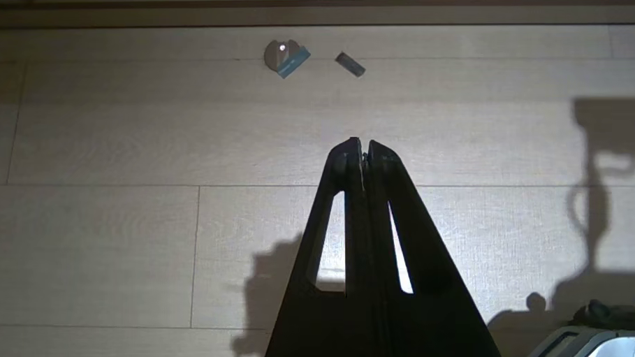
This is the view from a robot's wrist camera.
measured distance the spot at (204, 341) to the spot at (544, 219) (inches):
19.7
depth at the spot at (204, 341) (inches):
24.6
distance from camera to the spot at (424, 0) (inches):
24.9
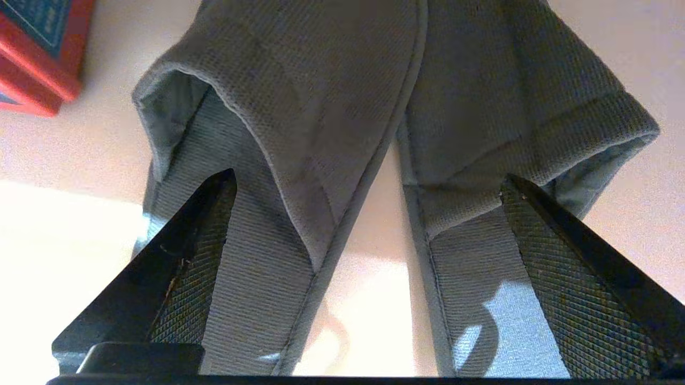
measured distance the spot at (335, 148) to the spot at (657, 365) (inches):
4.8
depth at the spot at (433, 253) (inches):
7.0
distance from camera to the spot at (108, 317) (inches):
2.5
